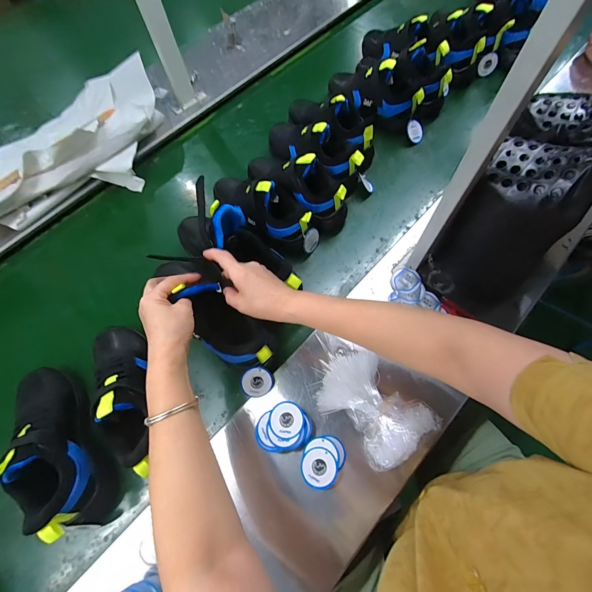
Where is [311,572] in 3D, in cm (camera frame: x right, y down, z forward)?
(2.4, 44.0, 47.9)

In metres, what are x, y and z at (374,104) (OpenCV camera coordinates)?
(0.179, -0.433, 0.676)

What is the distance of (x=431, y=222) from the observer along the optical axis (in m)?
0.42

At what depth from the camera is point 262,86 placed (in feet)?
2.62

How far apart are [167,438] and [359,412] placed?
249mm

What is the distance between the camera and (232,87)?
30.64 inches

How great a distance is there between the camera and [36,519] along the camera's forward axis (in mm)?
360

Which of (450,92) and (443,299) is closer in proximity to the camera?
(443,299)

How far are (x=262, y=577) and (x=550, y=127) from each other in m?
0.66

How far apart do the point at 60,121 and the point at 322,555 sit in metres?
1.01

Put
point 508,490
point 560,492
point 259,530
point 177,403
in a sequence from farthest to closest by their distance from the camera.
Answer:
point 259,530 > point 177,403 > point 508,490 > point 560,492

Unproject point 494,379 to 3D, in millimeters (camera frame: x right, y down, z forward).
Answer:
(189, 80, 283)

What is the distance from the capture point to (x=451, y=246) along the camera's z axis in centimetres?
47.9

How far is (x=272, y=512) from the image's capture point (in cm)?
50.7

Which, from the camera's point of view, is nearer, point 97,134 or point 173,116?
point 97,134

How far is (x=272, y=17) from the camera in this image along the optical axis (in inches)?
34.02

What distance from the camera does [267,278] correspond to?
0.41 m

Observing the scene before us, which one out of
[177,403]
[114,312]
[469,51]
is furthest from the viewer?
[469,51]

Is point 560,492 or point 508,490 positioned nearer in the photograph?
point 560,492

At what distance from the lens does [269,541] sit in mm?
486

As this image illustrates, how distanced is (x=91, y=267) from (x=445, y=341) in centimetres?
64.7

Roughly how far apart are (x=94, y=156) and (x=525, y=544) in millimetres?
856

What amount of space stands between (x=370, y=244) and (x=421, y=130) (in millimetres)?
332
